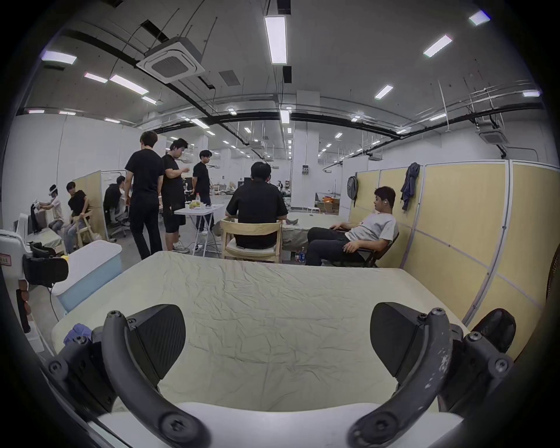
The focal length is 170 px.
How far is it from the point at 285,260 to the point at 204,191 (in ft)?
6.256

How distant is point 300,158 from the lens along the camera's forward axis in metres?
6.172

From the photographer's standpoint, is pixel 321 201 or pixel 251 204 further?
pixel 321 201

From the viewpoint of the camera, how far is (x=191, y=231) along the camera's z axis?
3.250m

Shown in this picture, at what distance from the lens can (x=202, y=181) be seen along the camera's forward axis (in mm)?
2751

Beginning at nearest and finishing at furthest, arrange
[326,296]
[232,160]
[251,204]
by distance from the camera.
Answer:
1. [326,296]
2. [251,204]
3. [232,160]

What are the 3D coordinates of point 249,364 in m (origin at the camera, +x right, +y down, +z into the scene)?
(-0.100, 0.454, 0.408)

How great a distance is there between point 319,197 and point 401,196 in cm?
573.5

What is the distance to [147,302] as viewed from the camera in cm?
57.4

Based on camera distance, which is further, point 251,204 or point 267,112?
point 267,112

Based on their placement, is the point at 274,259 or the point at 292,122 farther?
the point at 292,122

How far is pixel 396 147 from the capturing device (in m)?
6.014

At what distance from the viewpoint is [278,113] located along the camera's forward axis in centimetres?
527.4

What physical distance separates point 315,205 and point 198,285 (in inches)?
244.58

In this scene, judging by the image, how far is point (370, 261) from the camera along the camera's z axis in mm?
1398

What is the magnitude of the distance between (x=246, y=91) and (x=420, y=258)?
7.738 metres

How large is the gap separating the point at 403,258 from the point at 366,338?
4.459 ft

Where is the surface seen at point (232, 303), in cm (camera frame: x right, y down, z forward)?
(-22.2, 36.9, 70.3)

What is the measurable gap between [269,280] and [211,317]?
1.316 ft

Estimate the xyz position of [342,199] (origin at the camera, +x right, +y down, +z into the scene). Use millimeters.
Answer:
(1498, -616, 3799)

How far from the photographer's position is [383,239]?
127.0 cm

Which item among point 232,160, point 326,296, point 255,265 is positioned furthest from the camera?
point 232,160

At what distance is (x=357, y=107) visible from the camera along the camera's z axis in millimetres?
5656
